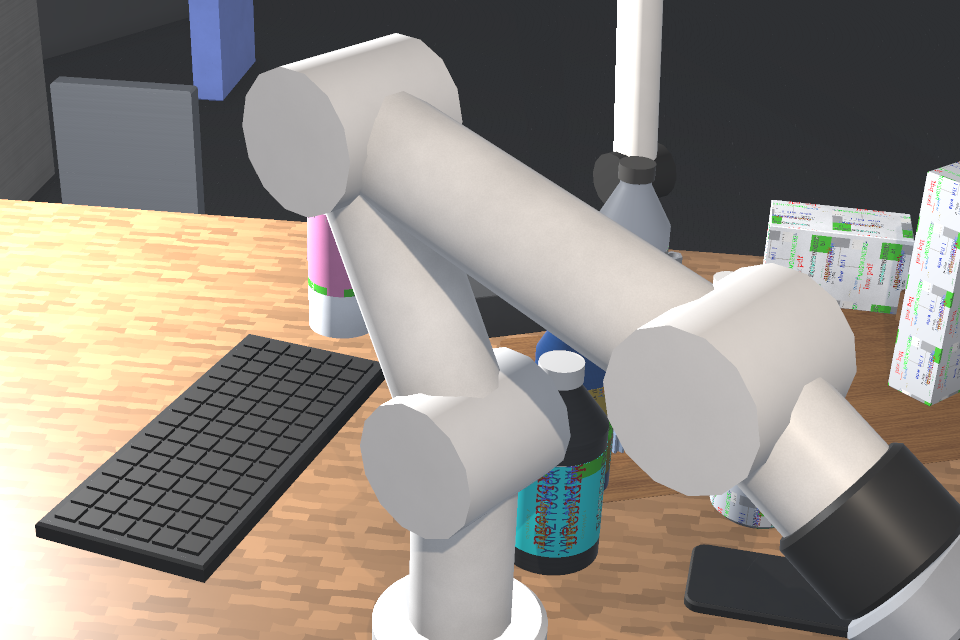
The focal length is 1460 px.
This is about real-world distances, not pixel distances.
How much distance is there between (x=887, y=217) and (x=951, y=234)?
0.22 meters

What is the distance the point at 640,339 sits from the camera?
64.2 cm

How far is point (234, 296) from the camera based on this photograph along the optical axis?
133.1 centimetres

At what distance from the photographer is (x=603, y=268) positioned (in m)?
0.68

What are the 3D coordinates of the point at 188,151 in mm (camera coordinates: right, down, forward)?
(-521, -301, 2610)

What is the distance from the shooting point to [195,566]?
0.95 metres

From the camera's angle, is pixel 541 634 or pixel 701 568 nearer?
pixel 541 634

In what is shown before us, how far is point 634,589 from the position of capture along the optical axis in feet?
3.17

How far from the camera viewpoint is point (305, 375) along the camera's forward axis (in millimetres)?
1172

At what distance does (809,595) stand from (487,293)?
422mm

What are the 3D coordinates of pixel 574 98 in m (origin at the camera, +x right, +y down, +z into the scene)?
(0.252, -0.591, 3.895)

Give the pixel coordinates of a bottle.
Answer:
[570, 487]

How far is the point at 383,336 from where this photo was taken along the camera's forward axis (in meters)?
0.80

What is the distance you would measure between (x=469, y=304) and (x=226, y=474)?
0.32 meters

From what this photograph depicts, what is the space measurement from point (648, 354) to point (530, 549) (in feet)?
1.18

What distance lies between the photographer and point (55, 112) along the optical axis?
260.3 centimetres

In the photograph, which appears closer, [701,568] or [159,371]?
[701,568]

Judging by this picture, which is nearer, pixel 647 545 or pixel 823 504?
pixel 823 504
